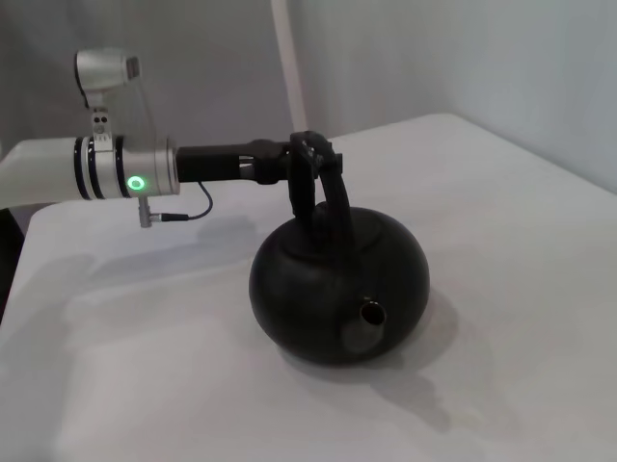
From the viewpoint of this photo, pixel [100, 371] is 45.6 centimetres away.
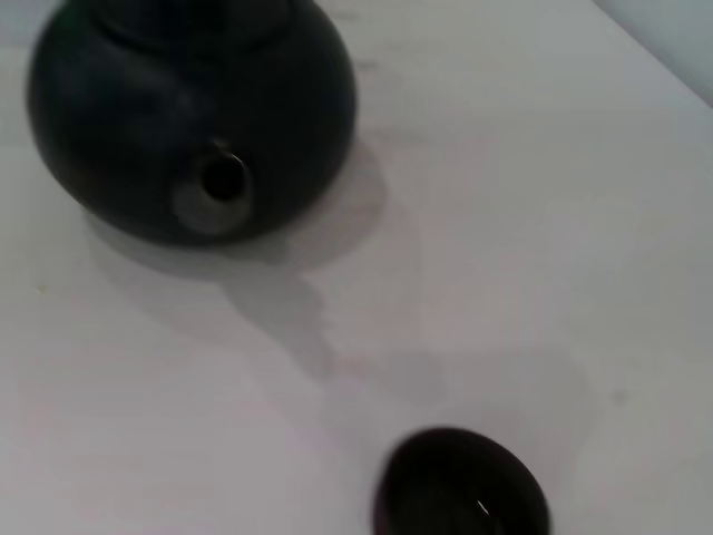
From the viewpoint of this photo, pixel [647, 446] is 24.6 centimetres away.
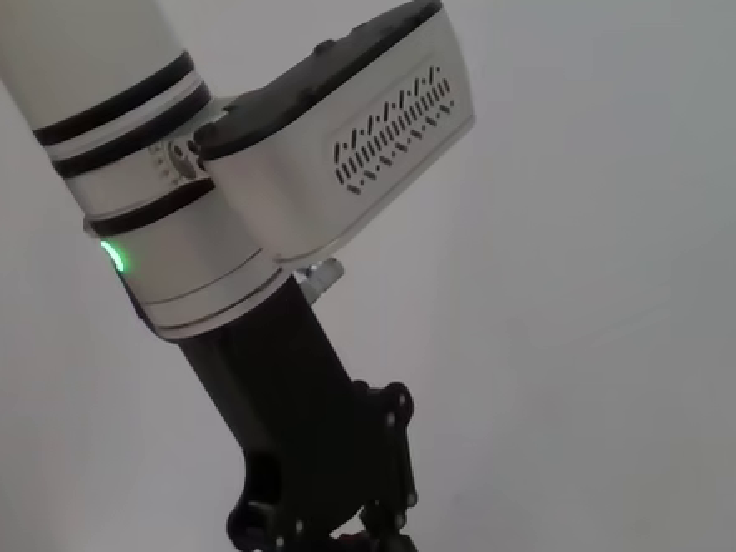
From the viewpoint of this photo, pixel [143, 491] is 78.2 centimetres away.
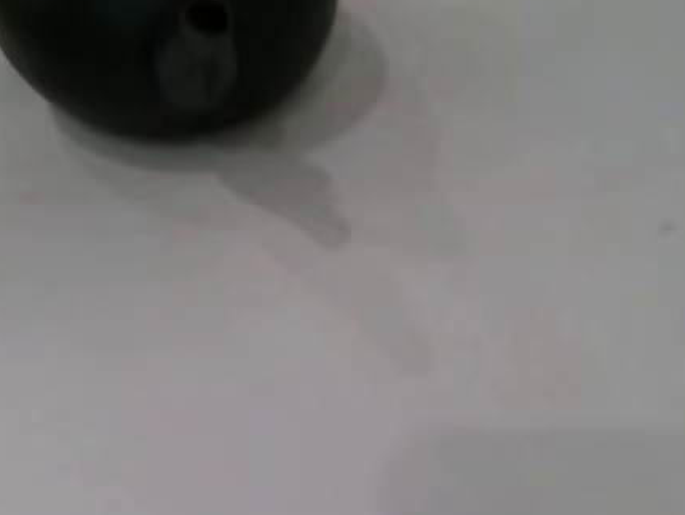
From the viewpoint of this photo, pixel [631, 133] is 37.3 centimetres away.
